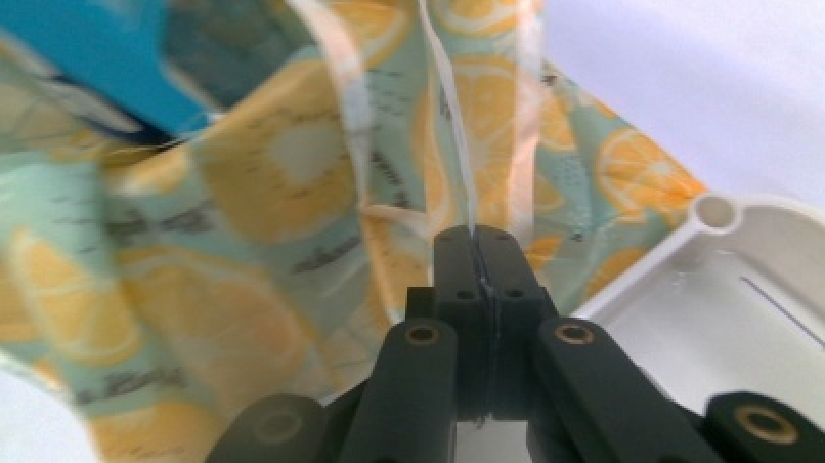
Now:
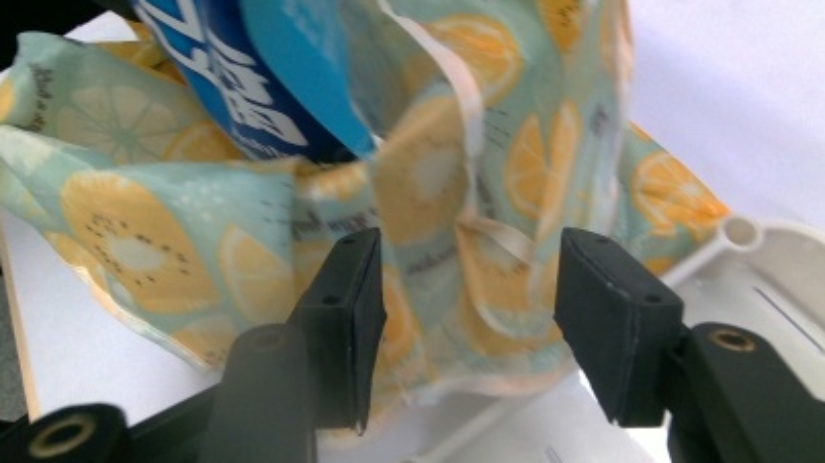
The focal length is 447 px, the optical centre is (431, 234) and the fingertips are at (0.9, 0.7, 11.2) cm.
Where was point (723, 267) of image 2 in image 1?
[703, 255]
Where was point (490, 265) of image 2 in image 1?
[401, 257]
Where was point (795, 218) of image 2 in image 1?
[782, 193]
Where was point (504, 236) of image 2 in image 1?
[416, 223]
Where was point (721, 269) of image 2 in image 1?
[701, 257]
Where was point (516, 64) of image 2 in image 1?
[405, 14]
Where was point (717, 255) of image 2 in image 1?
[690, 240]
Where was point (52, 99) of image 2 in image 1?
out of view
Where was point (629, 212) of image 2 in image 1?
[592, 198]
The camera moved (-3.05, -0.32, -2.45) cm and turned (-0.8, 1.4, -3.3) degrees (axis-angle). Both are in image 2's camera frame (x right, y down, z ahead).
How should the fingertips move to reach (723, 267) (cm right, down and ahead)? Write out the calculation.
In image 1: (703, 255)
Lens distortion: small
Corrected for the turn = (703, 255) rotated by (0.8, -1.4, 3.3) degrees = (687, 264)
Disparity in x = 687 - 723 = -36 px
Pixels from centre = 687 - 431 = 256 px
Depth = (focal length · move right - pixels from centre · move ahead) / disparity = (447 · (-3.05) - 256 · (-2.45)) / (-36) = (-1363.35 - (-627.2)) / (-36) = -736.15 / (-36) = 20.4 cm
Right of the camera ≈ 13.5 cm
Down from the camera ≈ 1.5 cm
From the fingertips = (right, down, depth) - fingertips = (13.5, 1.5, 20.4) - (0.9, 0.7, 11.2) = (12.6, 0.8, 9.2) cm
Would the fingertips close on that exact spot? no
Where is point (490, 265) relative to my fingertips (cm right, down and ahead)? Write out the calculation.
In image 1: (401, 257)
Lens distortion: small
Corrected for the turn = (401, 257) rotated by (0.8, -1.4, 3.3) degrees = (389, 249)
Disparity in x = 389 - 490 = -101 px
Pixels from centre = 389 - 431 = -42 px
Depth = (focal length · move right - pixels from centre · move ahead) / disparity = (447 · (-3.05) - (-42) · (-2.45)) / (-101) = (-1363.35 - 102.9) / (-101) = -1466.25 / (-101) = 14.5 cm
Right of the camera = (x - centre x) · depth / focal length = (490 - 431) · 14.5 / 447 = 1.9 cm
Down from the camera = (y - centre y) · depth / focal length = (265 - 234) · 14.5 / 447 = 1.0 cm
From the fingertips = (right, down, depth) - fingertips = (1.9, 1.0, 14.5) - (0.9, 0.7, 11.2) = (1.0, 0.3, 3.3) cm
Would the fingertips close on that exact spot? no
